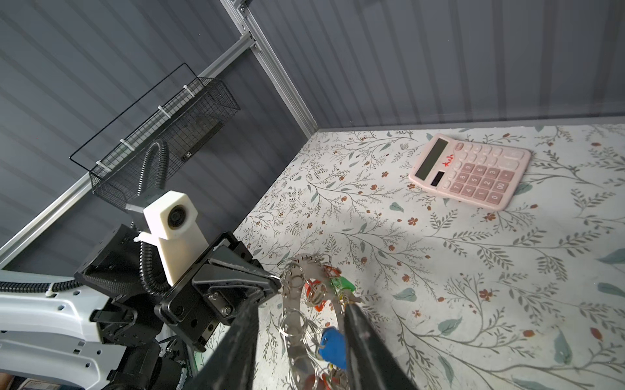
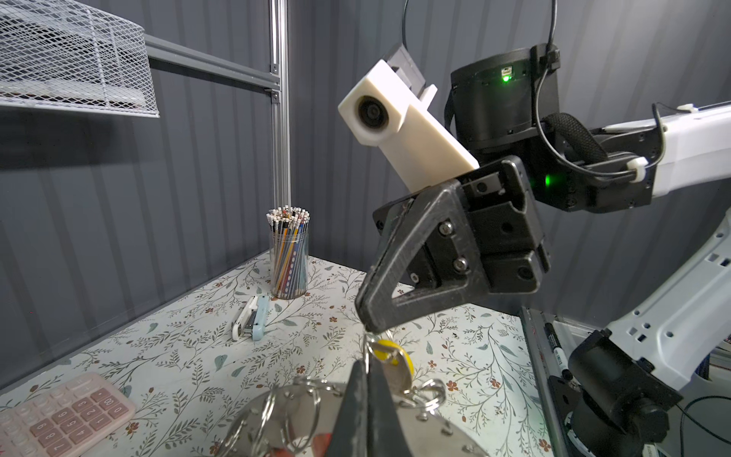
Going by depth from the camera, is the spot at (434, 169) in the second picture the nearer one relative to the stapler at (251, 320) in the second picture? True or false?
true
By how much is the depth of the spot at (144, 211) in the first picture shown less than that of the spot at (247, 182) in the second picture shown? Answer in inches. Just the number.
21
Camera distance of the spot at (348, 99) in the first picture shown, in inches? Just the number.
27
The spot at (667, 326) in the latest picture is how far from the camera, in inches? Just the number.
11
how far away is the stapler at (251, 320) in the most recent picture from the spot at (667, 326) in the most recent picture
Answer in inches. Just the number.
23
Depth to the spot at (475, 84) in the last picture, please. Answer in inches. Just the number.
8
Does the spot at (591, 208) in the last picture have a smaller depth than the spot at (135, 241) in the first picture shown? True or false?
true
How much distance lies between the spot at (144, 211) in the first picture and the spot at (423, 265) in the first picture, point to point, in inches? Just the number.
15
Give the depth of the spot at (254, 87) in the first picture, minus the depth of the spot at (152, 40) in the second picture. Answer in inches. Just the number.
13
